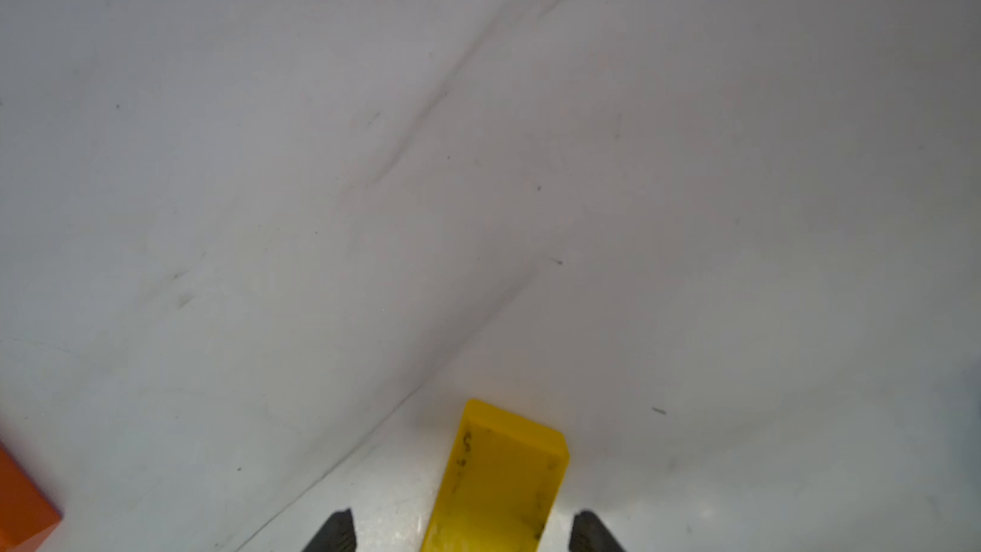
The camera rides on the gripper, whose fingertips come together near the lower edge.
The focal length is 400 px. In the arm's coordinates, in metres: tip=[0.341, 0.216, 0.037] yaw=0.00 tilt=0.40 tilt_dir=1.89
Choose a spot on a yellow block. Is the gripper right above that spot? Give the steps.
Yellow block: at (502, 478)
Where the gripper would land: (467, 512)
Offset right in the image ≈ 0.009 m
Offset up in the image ≈ 0.010 m
Image right, in the arm's axes = (cos(yaw), sin(yaw)) = (cos(0.00), sin(0.00)) = (1.000, 0.000)
Image up, in the arm's axes = (-sin(yaw), cos(yaw)) = (0.000, 1.000)
Move = offset right × image right + offset up × image up = 0.009 × (1.000, 0.000) + 0.010 × (0.000, 1.000) = (0.009, 0.010) m
Target = tip + move = (0.341, 0.216) + (0.009, 0.010) = (0.350, 0.226) m
Length of the move = √(0.009² + 0.010²) = 0.013 m
Lined up (within 0.02 m)? 0.013 < 0.02, so yes
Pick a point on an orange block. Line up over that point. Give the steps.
Orange block: at (3, 521)
Where the gripper would land: (467, 512)
Offset right in the image ≈ -0.144 m
Offset up in the image ≈ -0.014 m
Image right, in the arm's axes = (cos(yaw), sin(yaw)) = (cos(0.00), sin(0.00)) = (1.000, 0.000)
Image up, in the arm's axes = (-sin(yaw), cos(yaw)) = (0.000, 1.000)
Move = offset right × image right + offset up × image up = -0.144 × (1.000, 0.000) + (-0.014) × (0.000, 1.000) = (-0.144, -0.014) m
Target = tip + move = (0.341, 0.216) + (-0.144, -0.014) = (0.197, 0.202) m
Length of the move = √((-0.144)² + (-0.014)²) = 0.145 m
Lined up already (within 0.02 m)? 0.145 ≥ 0.02, so no
